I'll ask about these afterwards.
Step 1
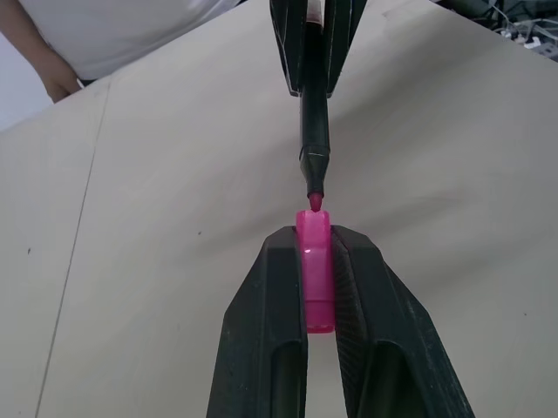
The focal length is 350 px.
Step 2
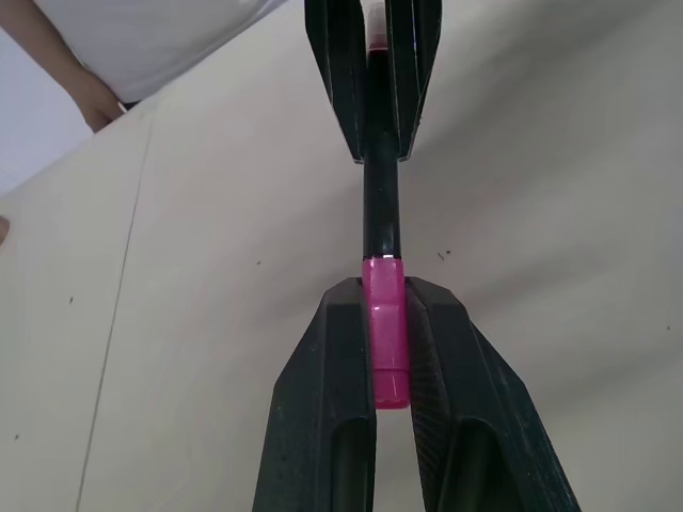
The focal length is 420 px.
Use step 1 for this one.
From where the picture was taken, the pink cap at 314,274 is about 9 cm away.
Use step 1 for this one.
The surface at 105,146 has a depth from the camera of 39 cm.
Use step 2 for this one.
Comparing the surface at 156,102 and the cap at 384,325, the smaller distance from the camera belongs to the cap at 384,325.
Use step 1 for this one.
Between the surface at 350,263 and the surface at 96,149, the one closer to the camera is the surface at 350,263.
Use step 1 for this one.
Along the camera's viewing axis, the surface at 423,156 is 21 cm out.
